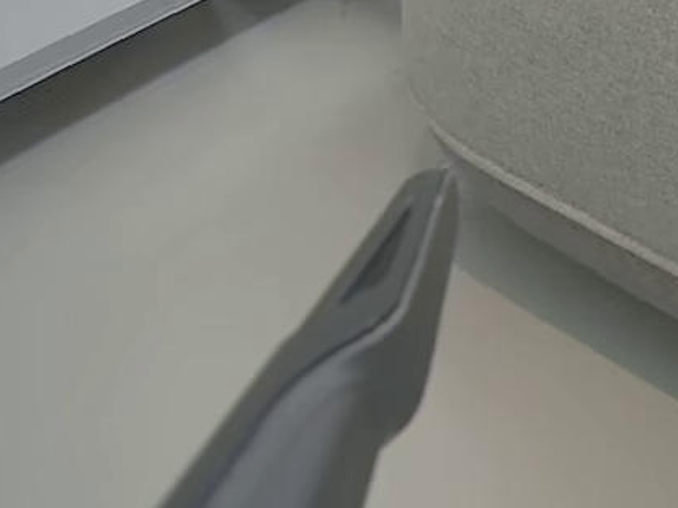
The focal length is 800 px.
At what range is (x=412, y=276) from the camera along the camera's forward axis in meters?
0.09

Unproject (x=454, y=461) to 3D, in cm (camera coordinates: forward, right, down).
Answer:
(43.4, 6.1, 10.9)

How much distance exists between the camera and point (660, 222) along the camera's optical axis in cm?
34.0

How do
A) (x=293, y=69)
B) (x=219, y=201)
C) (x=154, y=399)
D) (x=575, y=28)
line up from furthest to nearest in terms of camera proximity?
1. (x=293, y=69)
2. (x=219, y=201)
3. (x=154, y=399)
4. (x=575, y=28)

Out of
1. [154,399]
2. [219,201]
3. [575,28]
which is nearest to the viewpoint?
[575,28]

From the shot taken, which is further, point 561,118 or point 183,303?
point 183,303

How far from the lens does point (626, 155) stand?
1.081ft

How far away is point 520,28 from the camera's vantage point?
33.2 centimetres

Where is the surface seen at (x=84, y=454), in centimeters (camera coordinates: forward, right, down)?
(46.3, -12.1, 9.8)

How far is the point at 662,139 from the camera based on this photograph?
30.8cm

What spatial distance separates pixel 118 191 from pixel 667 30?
39.7 centimetres

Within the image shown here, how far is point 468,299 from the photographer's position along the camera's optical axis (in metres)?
0.49

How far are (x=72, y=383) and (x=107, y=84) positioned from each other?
0.25 metres

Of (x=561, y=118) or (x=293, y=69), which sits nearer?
(x=561, y=118)

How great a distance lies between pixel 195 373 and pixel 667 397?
0.26 m

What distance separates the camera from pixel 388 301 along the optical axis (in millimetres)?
84

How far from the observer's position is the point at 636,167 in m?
0.33

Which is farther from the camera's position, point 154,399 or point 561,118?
point 154,399

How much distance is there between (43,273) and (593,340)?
0.33 meters

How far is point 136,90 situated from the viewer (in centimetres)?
63.7

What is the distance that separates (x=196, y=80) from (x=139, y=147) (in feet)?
0.25

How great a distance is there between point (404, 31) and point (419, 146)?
0.17m

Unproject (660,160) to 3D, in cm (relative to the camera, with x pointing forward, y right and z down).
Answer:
(31.6, 13.3, -3.8)
